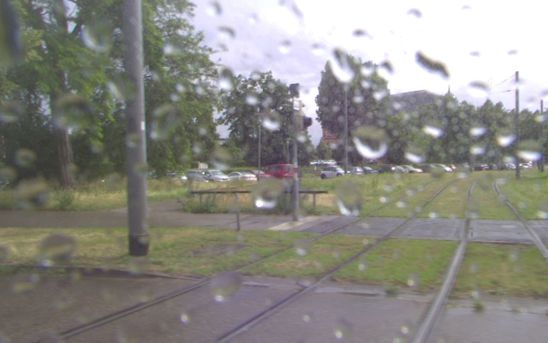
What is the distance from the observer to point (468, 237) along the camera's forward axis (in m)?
10.0

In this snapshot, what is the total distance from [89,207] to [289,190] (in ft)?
24.7

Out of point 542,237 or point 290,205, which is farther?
point 290,205

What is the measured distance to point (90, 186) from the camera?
71.3 ft

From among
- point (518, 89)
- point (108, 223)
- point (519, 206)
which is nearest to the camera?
point (108, 223)

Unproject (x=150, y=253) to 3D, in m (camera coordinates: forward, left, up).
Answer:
(8.11, 2.11, -1.36)

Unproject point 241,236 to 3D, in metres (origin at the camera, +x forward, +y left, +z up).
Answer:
(10.46, 0.70, -1.40)

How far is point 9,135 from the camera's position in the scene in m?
26.8

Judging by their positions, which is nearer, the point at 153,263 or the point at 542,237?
the point at 153,263

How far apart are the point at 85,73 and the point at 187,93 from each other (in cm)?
1497

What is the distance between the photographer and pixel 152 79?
95.8 ft

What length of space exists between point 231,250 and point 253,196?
10.00 meters

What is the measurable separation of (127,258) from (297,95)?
24.0ft

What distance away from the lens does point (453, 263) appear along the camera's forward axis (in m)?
7.32

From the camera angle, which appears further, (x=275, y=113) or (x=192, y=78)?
(x=275, y=113)

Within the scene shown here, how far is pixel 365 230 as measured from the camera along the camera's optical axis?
37.6 feet

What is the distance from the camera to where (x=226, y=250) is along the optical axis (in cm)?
886

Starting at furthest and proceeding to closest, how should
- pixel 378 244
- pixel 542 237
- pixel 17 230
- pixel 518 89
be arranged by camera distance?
pixel 518 89 → pixel 17 230 → pixel 542 237 → pixel 378 244

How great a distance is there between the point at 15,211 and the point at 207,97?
16107 millimetres

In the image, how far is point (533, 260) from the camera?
285 inches

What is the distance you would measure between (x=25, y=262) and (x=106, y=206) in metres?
10.5

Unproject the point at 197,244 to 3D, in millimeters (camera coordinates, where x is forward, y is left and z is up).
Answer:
(9498, 1533, -1418)

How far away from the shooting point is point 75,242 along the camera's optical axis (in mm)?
9645
